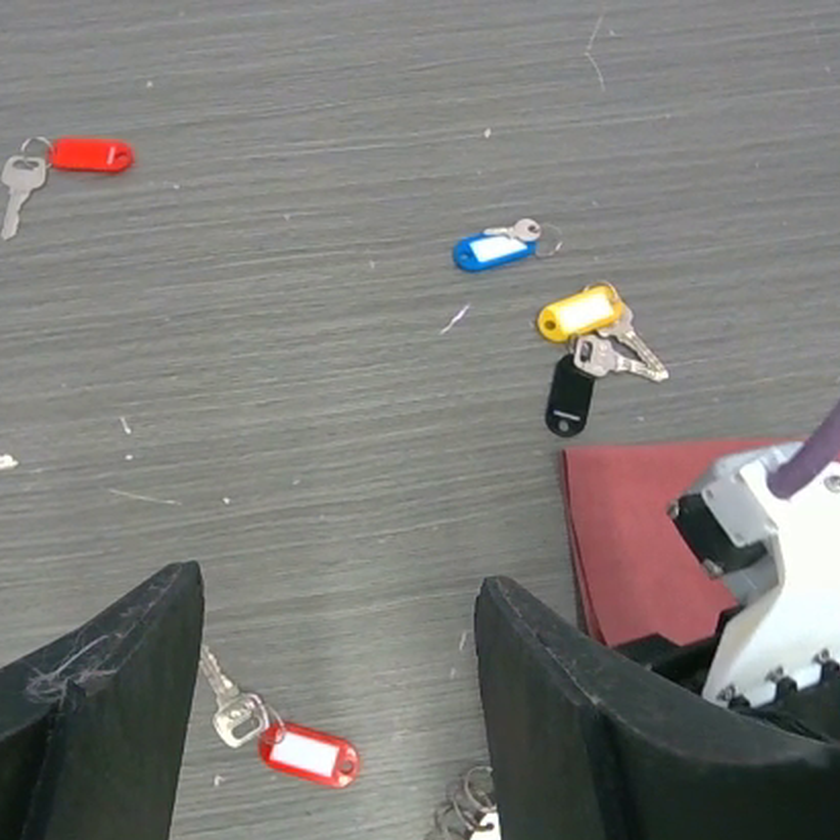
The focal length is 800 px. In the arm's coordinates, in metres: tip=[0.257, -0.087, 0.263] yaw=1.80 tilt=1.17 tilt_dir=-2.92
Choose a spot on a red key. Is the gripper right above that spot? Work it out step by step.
Red key: pixel (99, 154)
Going straight down, the gripper lands at: (324, 674)
Error right in the image: about -0.133 m
Error up in the image: about 0.286 m
Image right, in the arm's axes = (cos(yaw), sin(yaw)) = (cos(1.80), sin(1.80)) = (-0.227, 0.974)
Image up, in the arm's axes = (-sin(yaw), cos(yaw)) = (-0.974, -0.227)
Move = error right * image right + error up * image up = -0.133 * (-0.227, 0.974) + 0.286 * (-0.974, -0.227) = (-0.248, -0.194) m
Goal = tip + move = (0.257, -0.087) + (-0.248, -0.194) = (0.009, -0.281) m
Distance to move = sqrt((-0.248)^2 + (-0.194)^2) = 0.315 m
Lined up (within 0.02 m)? 0.315 >= 0.02, so no
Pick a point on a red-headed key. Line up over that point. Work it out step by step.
Red-headed key: pixel (295, 751)
Going straight down, the gripper lands at: (324, 674)
Error right in the image: about -0.013 m
Error up in the image: about -0.036 m
Image right, in the arm's axes = (cos(yaw), sin(yaw)) = (cos(1.80), sin(1.80)) = (-0.227, 0.974)
Image up, in the arm's axes = (-sin(yaw), cos(yaw)) = (-0.974, -0.227)
Move = error right * image right + error up * image up = -0.013 * (-0.227, 0.974) + (-0.036) * (-0.974, -0.227) = (0.038, -0.004) m
Goal = tip + move = (0.257, -0.087) + (0.038, -0.004) = (0.295, -0.091) m
Distance to move = sqrt(0.038^2 + (-0.004)^2) = 0.038 m
Already lined up (within 0.02 m)? 0.038 >= 0.02, so no
